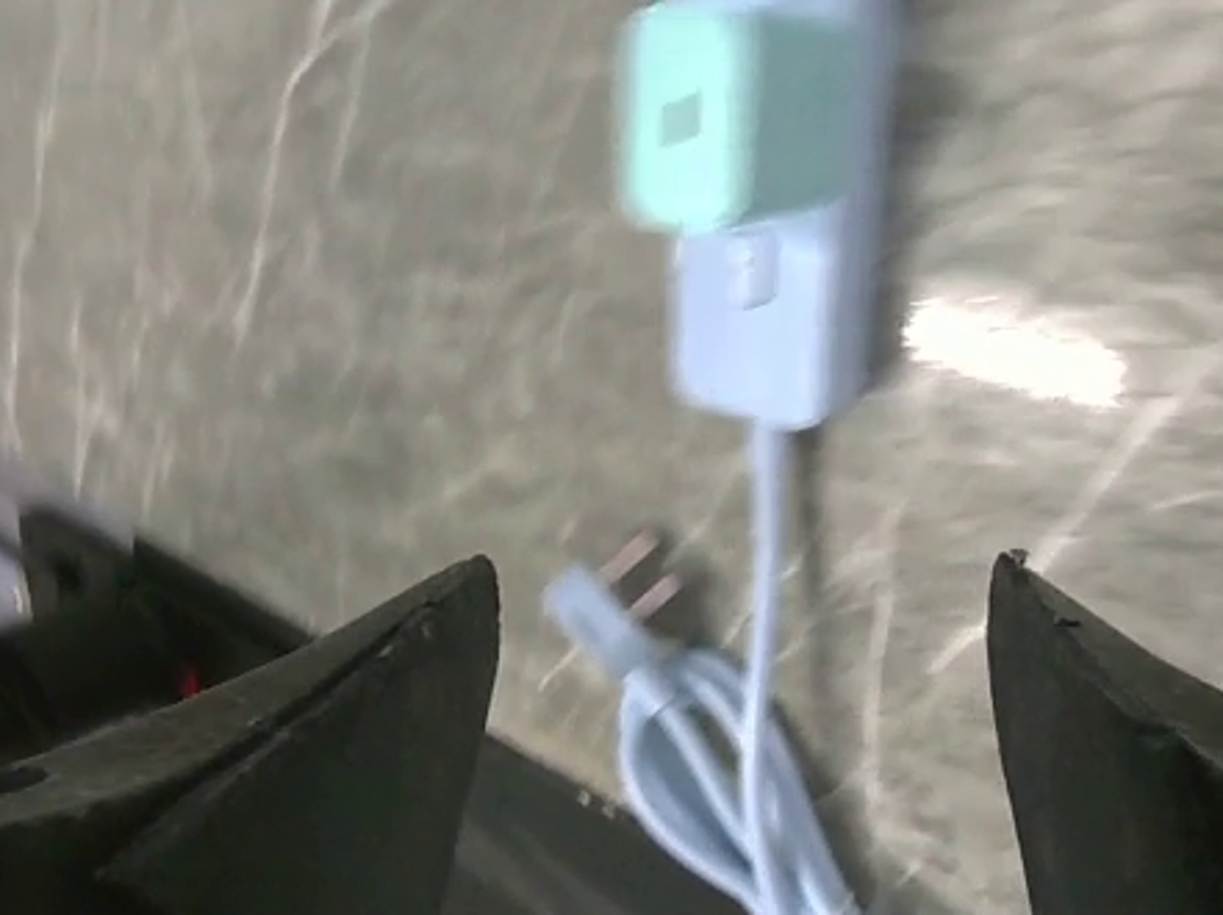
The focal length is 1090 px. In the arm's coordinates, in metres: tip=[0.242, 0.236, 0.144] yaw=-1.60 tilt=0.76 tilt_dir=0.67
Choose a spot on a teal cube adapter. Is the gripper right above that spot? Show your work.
Teal cube adapter: at (733, 98)
Going straight down, the gripper lands at: (1059, 378)
Error right in the picture ≈ -0.044 m
Error up in the picture ≈ 0.064 m
Picture right, in the arm's axes = (cos(yaw), sin(yaw)) = (cos(-1.60), sin(-1.60)) = (-0.029, -1.000)
Picture up, in the arm's axes = (-sin(yaw), cos(yaw)) = (1.000, -0.029)
Move = error right · picture right + error up · picture up = -0.044 · (-0.029, -1.000) + 0.064 · (1.000, -0.029) = (0.065, 0.042) m
Target = tip + move = (0.242, 0.236) + (0.065, 0.042) = (0.307, 0.278) m
Distance to move = √(0.065² + 0.042²) = 0.077 m
Lined up (within 0.02 m)? 0.077 ≥ 0.02, so no
